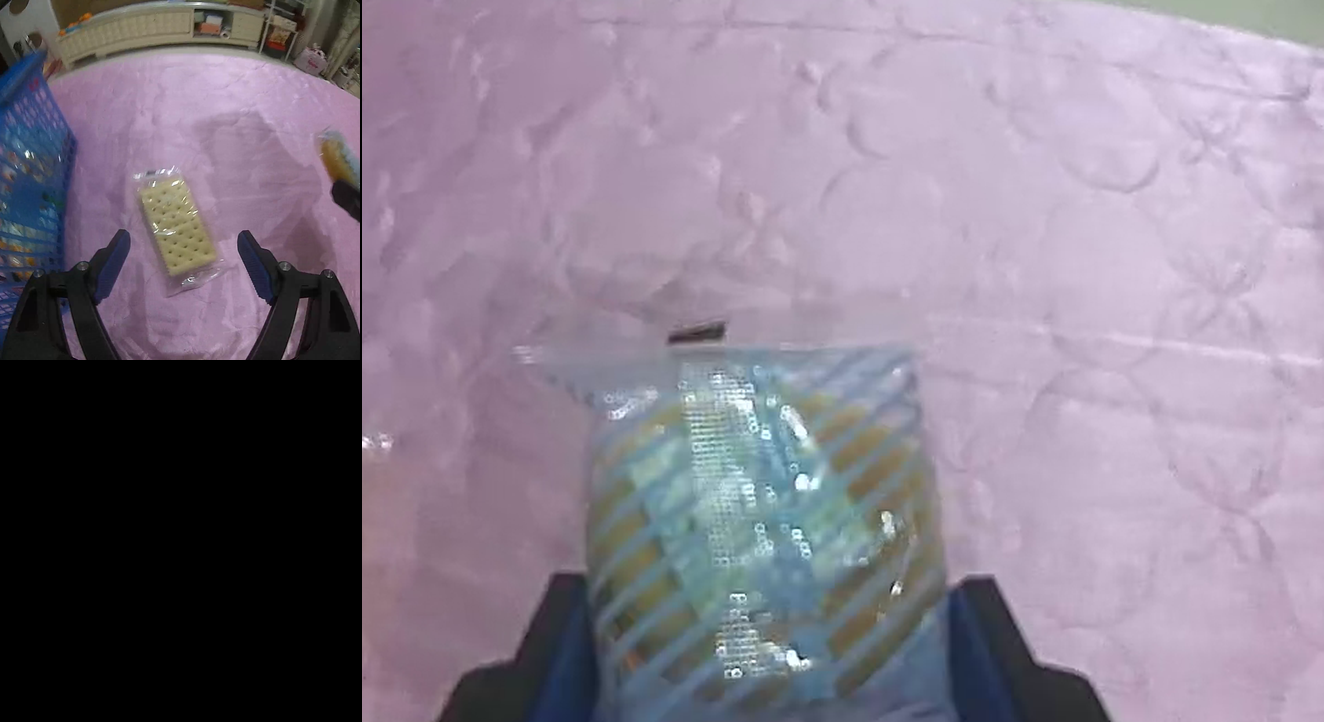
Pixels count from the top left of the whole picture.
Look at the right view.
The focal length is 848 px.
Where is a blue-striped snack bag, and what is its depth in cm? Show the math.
Location: (760, 529)
Opposite edges: (587, 578), (943, 546)
Size in pixels = sqrt((943 - 587)^2 + (578 - 546)^2) = 357 px
Real size: about 5.5 cm
Depth = focal length * real size / size in pixels = 848 * 5.5 / 357 = 13.1 cm
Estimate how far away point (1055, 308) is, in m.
0.235
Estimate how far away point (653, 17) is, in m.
0.332
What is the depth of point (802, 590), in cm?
12.0
